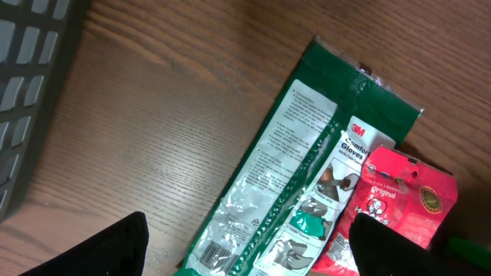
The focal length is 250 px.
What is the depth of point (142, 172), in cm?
26.8
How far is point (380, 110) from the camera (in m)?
0.258
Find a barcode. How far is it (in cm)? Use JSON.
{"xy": [217, 259], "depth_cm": 27.9}
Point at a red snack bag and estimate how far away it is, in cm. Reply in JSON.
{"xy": [404, 194], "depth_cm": 24.9}
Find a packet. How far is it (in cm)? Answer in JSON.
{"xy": [336, 116], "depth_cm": 25.1}
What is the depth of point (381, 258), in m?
0.073
